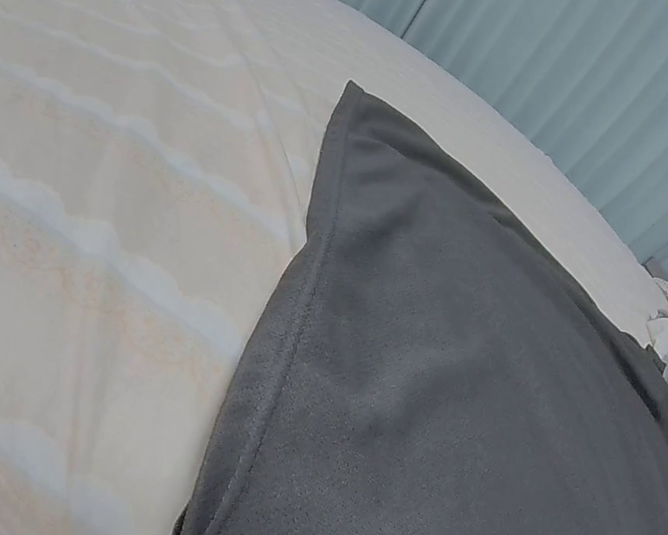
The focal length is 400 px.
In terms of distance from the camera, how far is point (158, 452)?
0.102 m

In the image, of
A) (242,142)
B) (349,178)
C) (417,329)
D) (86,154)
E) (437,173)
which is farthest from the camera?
(437,173)

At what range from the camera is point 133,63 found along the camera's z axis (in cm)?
24.9

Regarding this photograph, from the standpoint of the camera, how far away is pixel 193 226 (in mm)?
169

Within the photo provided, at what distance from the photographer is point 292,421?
13.2 centimetres

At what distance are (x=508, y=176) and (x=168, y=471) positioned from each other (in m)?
0.647

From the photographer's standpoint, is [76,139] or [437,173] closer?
[76,139]

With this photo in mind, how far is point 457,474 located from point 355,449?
0.182 feet

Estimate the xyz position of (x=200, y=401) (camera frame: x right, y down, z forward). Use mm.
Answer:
(-41, 42, 120)

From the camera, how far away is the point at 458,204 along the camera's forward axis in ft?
1.210

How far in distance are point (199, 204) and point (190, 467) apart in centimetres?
11.9

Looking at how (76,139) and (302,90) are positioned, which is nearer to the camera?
(76,139)

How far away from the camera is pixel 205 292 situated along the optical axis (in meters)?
0.149

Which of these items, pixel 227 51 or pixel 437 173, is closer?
pixel 227 51

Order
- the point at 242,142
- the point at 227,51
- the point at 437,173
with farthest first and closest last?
the point at 437,173, the point at 227,51, the point at 242,142

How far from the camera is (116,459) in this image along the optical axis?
9.5 cm

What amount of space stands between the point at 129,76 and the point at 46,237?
159 mm

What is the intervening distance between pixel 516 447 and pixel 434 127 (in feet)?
1.438

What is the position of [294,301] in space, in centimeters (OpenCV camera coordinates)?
(-1.6, 1.4, 17.2)

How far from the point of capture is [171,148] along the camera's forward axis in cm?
19.8

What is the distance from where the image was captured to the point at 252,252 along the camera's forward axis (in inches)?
7.09

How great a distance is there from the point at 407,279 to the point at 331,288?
6.2 cm

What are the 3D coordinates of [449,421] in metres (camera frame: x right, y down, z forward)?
(0.055, 0.065, 0.181)
